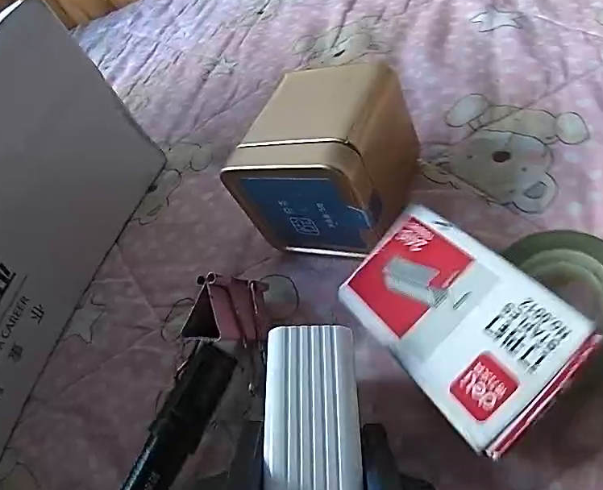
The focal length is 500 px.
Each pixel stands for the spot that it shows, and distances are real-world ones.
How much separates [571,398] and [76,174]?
8.50 inches

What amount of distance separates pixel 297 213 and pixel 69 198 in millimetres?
118

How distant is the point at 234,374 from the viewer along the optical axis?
159 mm

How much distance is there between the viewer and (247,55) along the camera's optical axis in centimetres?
30.8

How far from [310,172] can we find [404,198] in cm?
4.6

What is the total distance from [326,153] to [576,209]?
0.083 meters

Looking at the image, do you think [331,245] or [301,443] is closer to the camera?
[301,443]

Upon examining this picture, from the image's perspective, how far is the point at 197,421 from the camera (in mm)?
141

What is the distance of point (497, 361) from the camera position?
0.104 meters

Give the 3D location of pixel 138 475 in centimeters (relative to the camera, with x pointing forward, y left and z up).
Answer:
(12.8, 4.8, -6.6)

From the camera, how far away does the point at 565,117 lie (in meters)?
0.171

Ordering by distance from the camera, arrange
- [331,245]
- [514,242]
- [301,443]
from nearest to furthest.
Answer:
[301,443] → [514,242] → [331,245]

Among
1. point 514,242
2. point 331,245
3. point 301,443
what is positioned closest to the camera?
point 301,443

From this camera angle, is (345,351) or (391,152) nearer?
(345,351)

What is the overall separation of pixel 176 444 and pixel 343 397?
61 mm

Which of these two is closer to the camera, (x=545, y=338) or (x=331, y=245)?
(x=545, y=338)

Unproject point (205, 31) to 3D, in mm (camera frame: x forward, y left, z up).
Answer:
(375, 78, 177)

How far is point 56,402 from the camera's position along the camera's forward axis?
0.189 meters

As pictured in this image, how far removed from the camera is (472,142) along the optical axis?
181mm

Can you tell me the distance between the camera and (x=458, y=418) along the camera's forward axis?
10.4 cm

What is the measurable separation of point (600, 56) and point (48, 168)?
0.825 feet

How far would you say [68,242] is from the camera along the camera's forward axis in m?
0.214

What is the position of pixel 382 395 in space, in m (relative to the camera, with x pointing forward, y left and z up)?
(0.135, -0.023, -0.042)
